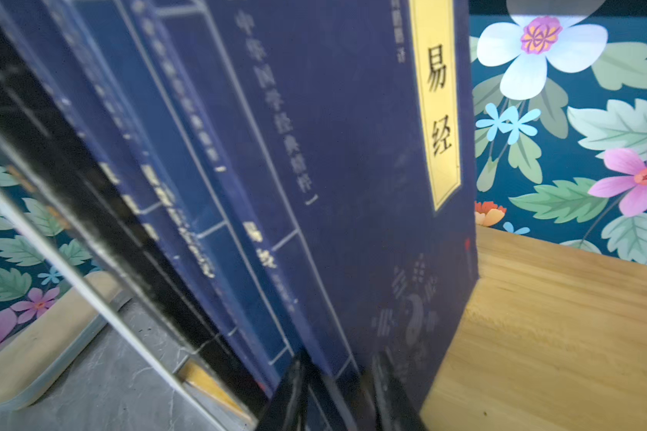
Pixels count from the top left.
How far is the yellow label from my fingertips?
10.0cm.
